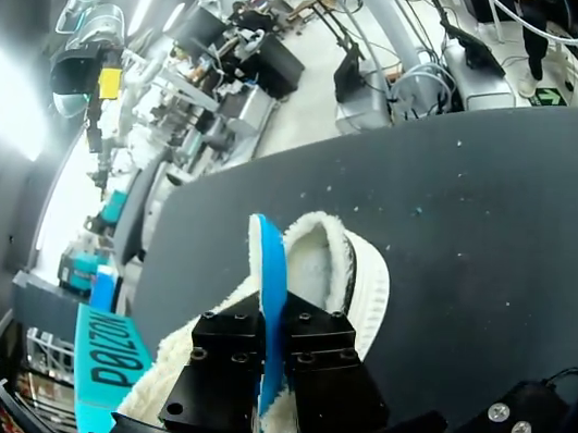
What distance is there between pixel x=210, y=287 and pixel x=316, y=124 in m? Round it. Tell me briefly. Around 1.5 m.
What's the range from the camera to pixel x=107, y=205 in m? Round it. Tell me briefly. About 2.0 m.
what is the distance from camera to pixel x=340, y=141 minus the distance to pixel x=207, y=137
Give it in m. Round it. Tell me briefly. -1.9 m.
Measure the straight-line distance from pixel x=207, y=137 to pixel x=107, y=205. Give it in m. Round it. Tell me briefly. 1.4 m
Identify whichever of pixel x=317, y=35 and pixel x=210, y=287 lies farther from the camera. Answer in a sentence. Pixel x=317, y=35 is farther.
